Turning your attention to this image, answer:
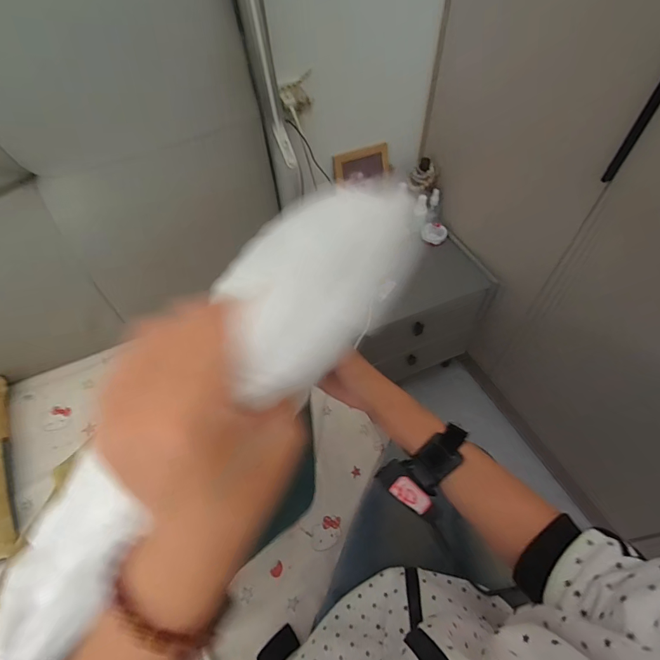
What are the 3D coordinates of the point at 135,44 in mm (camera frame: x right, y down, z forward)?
(-270, -398, 523)

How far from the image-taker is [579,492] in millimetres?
933

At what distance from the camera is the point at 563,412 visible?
2.942ft

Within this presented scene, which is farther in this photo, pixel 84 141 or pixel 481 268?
pixel 481 268

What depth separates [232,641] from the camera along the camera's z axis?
51.6 cm

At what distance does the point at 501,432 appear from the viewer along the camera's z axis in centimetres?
108.3

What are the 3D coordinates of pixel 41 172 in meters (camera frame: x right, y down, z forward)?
(-0.401, -0.219, 0.522)

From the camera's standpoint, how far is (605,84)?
575mm

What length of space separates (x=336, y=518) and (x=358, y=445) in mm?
120

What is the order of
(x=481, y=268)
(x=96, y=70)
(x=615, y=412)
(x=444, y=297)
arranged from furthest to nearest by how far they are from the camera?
(x=444, y=297), (x=481, y=268), (x=615, y=412), (x=96, y=70)

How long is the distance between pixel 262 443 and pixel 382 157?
94.2cm

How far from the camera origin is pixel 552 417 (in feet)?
3.048

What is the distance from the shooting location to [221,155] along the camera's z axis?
632 mm

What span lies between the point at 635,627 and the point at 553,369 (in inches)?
29.28

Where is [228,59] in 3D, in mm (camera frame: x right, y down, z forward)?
(-150, -401, 558)

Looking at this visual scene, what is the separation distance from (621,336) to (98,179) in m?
0.907

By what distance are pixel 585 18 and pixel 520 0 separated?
147 millimetres

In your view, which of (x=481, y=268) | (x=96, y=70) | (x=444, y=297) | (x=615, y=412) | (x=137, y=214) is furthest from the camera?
(x=444, y=297)

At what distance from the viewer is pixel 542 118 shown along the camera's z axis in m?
0.718

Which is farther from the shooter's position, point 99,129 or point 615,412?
point 615,412

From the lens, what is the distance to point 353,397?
1.343 feet

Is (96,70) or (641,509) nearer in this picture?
(96,70)

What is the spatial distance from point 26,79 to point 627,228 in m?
0.852
